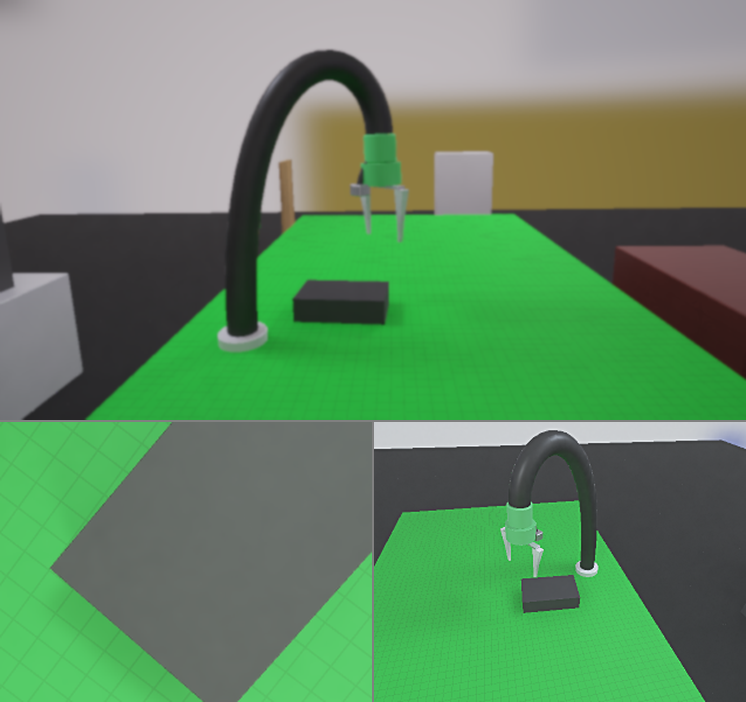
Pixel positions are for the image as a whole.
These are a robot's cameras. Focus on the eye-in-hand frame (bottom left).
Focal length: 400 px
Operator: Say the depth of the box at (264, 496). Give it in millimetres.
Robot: 201 millimetres
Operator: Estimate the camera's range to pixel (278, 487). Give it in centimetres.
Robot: 20.1 centimetres
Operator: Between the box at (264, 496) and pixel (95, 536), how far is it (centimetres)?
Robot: 8.7 centimetres
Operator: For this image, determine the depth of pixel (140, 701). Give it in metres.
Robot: 0.255 metres
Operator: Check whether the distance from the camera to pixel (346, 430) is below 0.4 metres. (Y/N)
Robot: Y
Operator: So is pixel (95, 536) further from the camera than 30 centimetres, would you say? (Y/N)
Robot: N
